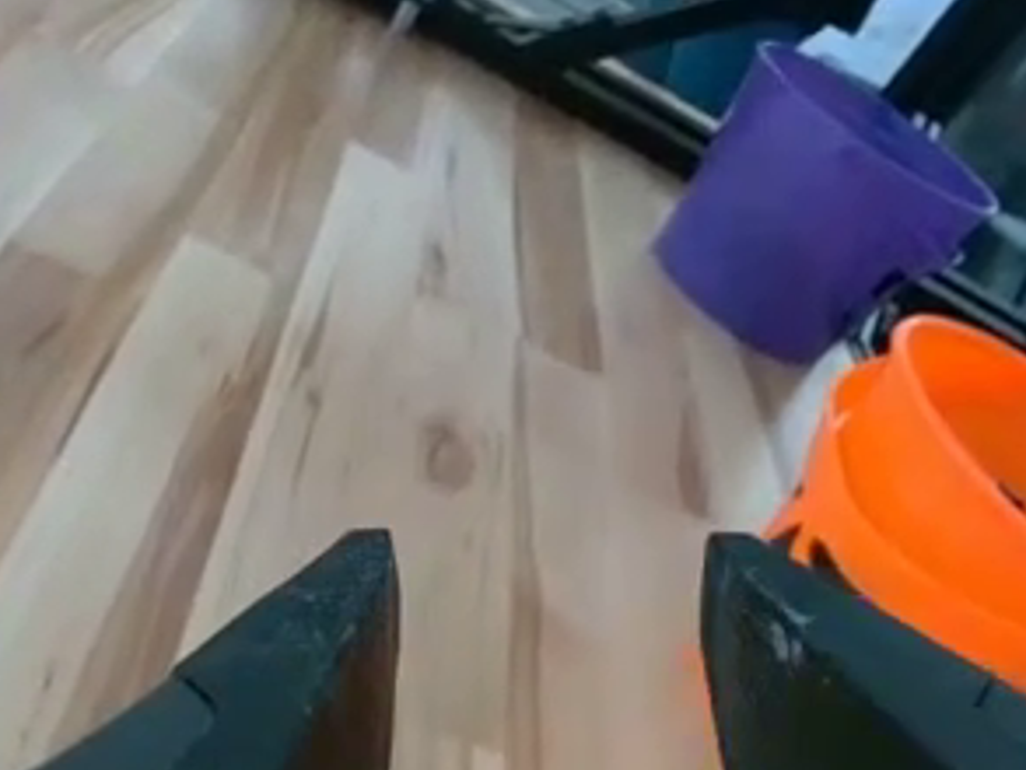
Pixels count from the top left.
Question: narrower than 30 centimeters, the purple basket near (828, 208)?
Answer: yes

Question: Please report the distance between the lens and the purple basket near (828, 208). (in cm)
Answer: 53.9

